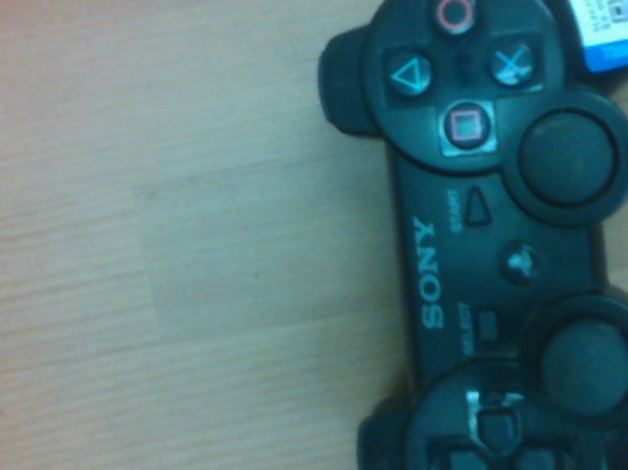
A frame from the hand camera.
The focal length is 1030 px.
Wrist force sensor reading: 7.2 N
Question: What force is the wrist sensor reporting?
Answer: The wrist sensor is reporting 7.2 N.

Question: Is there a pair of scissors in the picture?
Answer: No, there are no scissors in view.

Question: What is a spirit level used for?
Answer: A spirit level is used to check whether a surface is perfectly horizontal or vertical.

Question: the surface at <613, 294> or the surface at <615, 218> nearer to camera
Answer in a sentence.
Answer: Of the surface at <613, 294> and the surface at <615, 218>, nearest the camera position is the surface at <613, 294>.

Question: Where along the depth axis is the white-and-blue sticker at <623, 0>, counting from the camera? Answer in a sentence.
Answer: Seen from the camera, the white-and-blue sticker at <623, 0> lies at a depth of 233 mm.

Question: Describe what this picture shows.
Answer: A black Sony game controller lies turned sideways on a light wooden surface, with part of a white-and-blue item at the top right corner.

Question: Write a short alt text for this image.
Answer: A black Sony gamepad resting on a pale wood surface.

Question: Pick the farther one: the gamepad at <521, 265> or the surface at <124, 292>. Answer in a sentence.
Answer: Ranking the gamepad at <521, 265> and the surface at <124, 292> by depth, the farther comes out as the surface at <124, 292>.

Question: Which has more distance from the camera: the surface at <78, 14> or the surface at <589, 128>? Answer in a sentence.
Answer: In terms of distance to the camera, between the surface at <589, 128> and the surface at <78, 14> the larger belongs to the surface at <78, 14>.

